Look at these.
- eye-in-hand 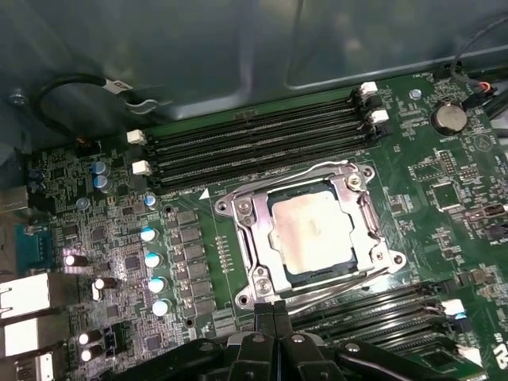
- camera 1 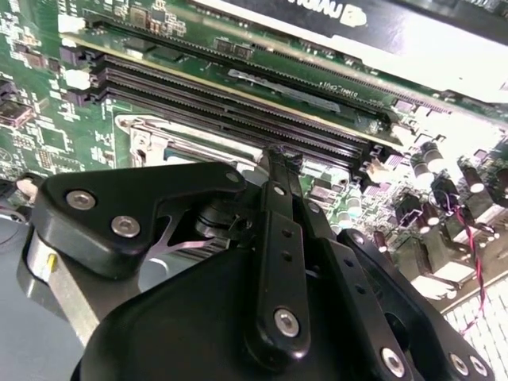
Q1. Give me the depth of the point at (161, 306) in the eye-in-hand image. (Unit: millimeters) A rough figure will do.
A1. The depth is 169 millimeters.

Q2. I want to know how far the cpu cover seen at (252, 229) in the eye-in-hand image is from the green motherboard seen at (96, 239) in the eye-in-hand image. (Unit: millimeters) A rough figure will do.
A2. About 92 millimeters, straight-line.

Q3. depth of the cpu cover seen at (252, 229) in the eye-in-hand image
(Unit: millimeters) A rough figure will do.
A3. 184 millimeters, roughly.

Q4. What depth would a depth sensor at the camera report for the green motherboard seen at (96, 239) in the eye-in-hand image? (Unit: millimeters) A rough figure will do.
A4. About 184 millimeters.

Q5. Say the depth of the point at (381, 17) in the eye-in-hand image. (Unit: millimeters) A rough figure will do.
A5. About 162 millimeters.

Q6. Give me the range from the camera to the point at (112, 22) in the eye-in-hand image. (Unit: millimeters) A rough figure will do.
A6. 129 millimeters from the camera.

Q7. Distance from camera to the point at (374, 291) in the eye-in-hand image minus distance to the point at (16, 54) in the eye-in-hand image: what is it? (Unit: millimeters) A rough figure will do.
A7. Close to 50 millimeters.

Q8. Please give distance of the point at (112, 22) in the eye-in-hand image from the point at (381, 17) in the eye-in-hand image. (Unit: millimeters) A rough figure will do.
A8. 131 millimeters or so.

